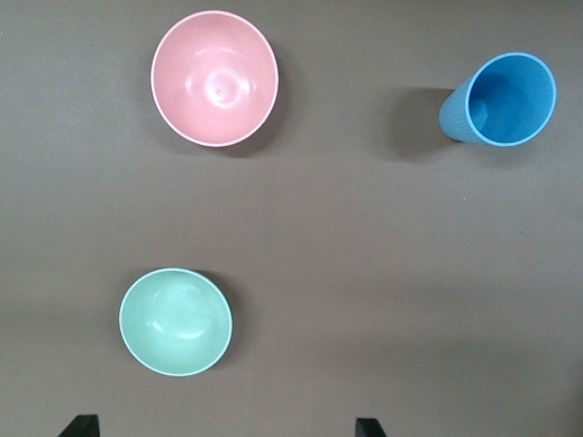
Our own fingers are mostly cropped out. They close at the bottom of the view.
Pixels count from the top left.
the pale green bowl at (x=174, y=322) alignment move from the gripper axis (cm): 9.6 left; 5.6 down
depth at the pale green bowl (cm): 56.3
